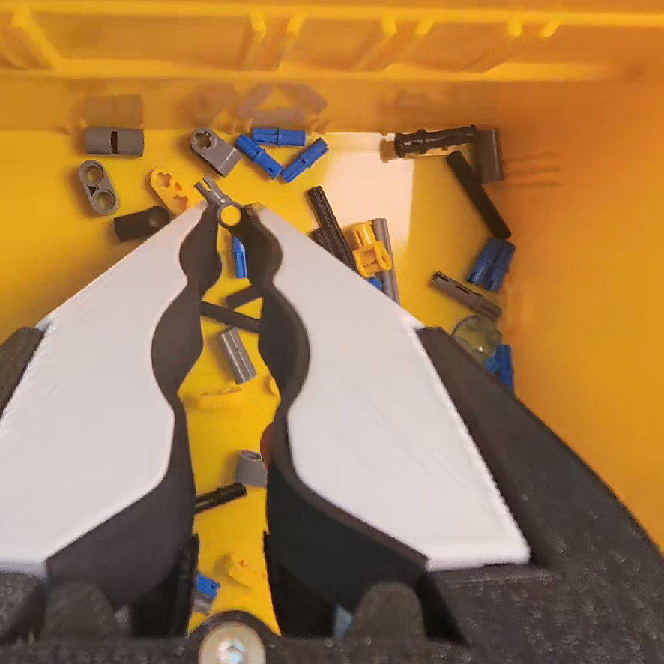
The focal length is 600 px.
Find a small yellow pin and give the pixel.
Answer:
(230, 215)

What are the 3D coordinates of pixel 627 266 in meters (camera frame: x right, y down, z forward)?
(0.067, -0.017, 0.155)

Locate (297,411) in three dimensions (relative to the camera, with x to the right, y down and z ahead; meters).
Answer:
(-0.006, 0.010, 0.083)

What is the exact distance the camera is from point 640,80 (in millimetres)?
144

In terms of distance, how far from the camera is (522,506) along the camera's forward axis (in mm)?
76

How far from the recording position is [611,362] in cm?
16.4

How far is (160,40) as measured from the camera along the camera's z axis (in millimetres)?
105

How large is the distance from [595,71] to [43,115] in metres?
0.133

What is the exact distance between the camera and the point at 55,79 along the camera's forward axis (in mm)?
117

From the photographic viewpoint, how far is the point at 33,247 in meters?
0.160

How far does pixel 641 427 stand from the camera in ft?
0.514

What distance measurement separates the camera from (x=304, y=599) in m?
0.190
